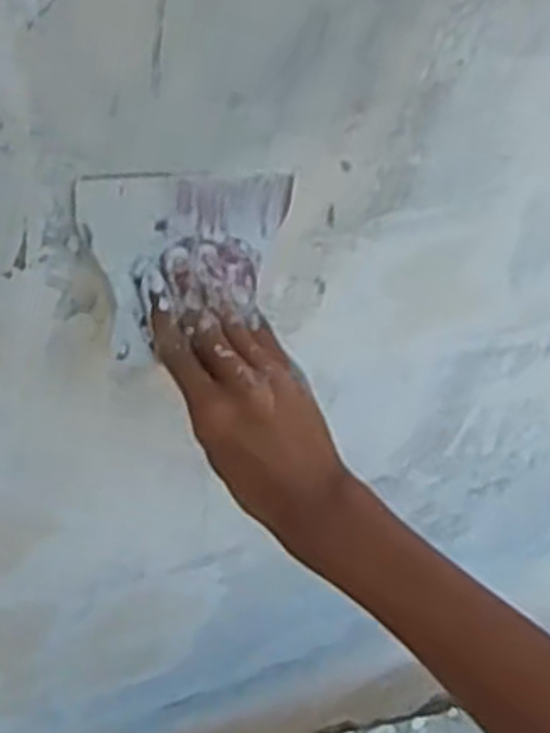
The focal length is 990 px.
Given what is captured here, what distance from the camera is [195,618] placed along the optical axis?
0.964 meters

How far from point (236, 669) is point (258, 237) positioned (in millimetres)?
677

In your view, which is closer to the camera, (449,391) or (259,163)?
(259,163)

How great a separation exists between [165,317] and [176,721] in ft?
2.556

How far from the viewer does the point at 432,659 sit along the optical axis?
492mm

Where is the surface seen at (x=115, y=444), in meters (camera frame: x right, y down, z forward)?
(-0.112, 0.055, 0.685)

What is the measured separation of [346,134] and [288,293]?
0.120 metres

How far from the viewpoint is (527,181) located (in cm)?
64.8

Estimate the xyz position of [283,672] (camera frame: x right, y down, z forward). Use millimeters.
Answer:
(8, 360, 1162)

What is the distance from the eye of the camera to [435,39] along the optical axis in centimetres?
51.9

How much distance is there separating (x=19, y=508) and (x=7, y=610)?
0.148 metres

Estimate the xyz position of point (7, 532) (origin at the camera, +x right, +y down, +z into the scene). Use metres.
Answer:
(-0.200, 0.124, 0.720)

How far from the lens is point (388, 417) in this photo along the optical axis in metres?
0.806

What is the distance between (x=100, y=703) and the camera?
1.029m

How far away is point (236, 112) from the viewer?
1.663ft

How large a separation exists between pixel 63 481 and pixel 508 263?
35.0 cm

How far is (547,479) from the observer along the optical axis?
1.053 metres

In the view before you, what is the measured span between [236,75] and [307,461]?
19.8 centimetres

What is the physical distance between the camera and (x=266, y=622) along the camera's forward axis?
105.0cm
